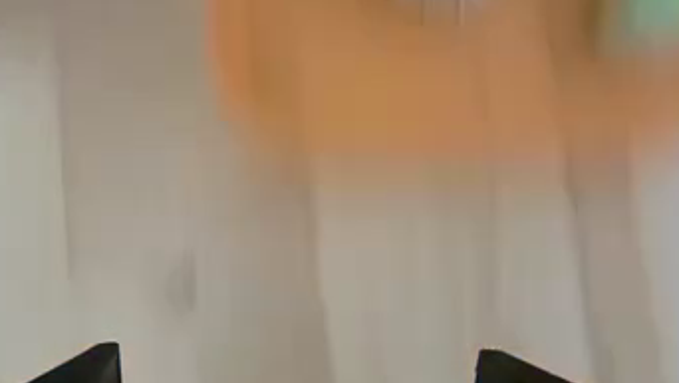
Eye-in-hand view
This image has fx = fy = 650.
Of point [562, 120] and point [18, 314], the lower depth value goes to point [18, 314].
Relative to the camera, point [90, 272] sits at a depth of 9.0in.
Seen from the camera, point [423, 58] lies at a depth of 10.3in.
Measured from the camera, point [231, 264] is 9.3in away.
